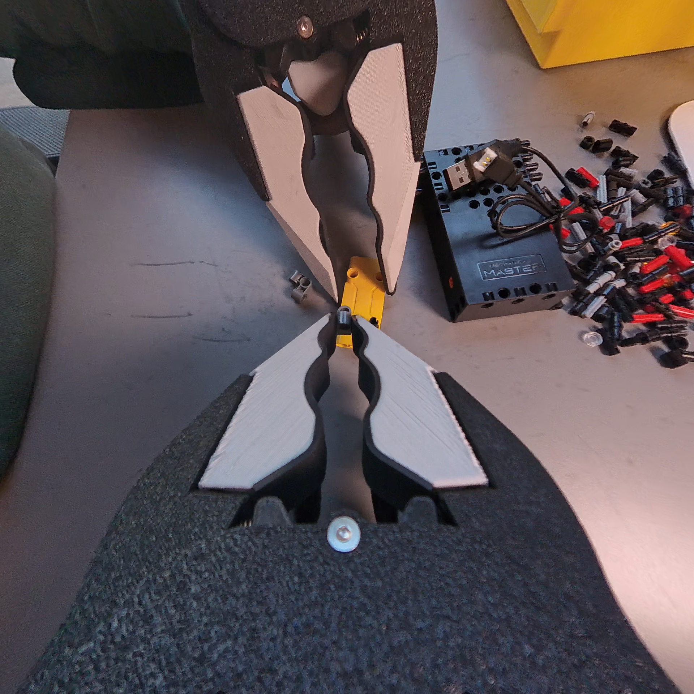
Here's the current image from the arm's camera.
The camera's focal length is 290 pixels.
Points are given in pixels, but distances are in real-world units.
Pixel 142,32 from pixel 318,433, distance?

290 mm.

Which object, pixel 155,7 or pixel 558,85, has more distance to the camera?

Pixel 558,85.

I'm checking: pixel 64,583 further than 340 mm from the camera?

Nope.

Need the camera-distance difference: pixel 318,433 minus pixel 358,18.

-37 mm.

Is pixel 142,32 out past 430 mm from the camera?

Nope.

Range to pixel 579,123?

211 mm.

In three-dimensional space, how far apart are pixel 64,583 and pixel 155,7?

328 mm.

